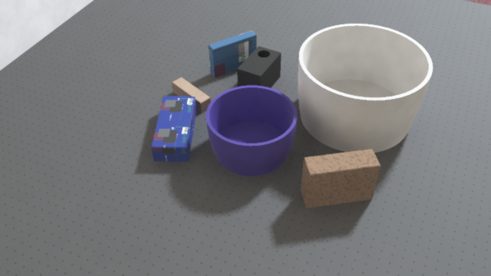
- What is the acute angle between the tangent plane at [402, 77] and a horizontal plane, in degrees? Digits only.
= 85
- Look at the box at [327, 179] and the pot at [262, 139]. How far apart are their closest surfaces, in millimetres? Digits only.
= 34
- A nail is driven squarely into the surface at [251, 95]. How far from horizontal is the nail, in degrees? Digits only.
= 2
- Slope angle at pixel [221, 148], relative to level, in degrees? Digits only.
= 87
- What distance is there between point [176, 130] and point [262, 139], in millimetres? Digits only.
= 105
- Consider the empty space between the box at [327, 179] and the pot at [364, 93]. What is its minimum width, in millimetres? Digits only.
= 39
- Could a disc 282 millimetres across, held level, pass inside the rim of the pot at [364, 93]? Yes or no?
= no
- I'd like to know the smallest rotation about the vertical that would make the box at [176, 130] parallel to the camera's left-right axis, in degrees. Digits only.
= 88
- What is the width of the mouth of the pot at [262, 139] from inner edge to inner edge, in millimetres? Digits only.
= 96
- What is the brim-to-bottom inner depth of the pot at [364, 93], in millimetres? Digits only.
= 81
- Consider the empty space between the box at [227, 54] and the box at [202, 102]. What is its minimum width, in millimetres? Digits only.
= 45
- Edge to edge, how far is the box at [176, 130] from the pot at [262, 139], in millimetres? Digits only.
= 24
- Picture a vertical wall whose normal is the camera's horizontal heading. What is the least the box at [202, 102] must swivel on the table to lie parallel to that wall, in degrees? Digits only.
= 47
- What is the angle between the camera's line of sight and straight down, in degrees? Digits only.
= 46
